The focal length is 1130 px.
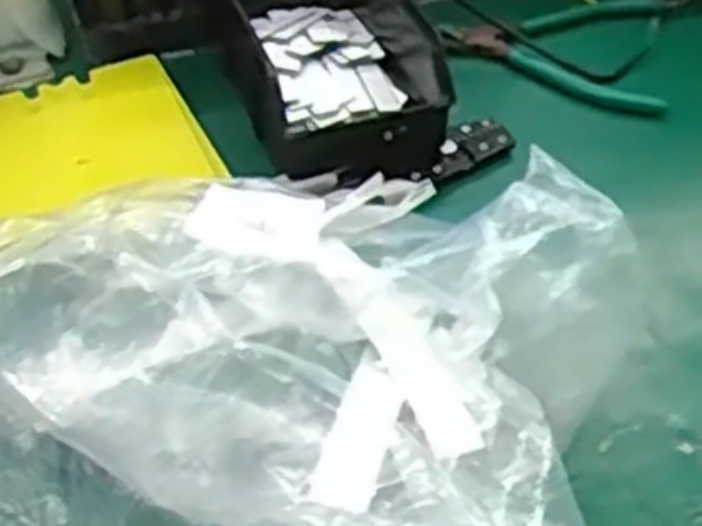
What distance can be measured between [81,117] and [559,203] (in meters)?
0.340

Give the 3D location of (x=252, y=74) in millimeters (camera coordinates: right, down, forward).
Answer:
(-63, -119, 711)

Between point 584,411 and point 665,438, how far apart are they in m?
0.038

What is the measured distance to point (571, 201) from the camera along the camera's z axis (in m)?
0.519

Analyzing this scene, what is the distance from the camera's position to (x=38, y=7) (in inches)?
29.05

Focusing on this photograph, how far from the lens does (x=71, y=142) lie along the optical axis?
0.723m

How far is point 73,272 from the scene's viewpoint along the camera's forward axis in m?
0.480

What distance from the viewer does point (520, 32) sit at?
0.759m

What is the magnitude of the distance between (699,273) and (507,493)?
0.667 feet

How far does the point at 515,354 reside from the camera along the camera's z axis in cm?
55.8

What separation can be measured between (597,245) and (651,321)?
3.29 inches

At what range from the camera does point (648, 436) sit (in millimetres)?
540

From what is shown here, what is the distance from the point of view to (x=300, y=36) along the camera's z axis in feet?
2.350

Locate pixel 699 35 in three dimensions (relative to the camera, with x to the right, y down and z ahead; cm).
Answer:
(22.2, -14.7, 75.8)

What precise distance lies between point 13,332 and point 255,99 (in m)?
0.268

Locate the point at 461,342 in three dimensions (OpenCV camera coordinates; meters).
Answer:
(0.045, 0.033, 0.478)

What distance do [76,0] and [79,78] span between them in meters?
0.055

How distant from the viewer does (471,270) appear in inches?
19.36
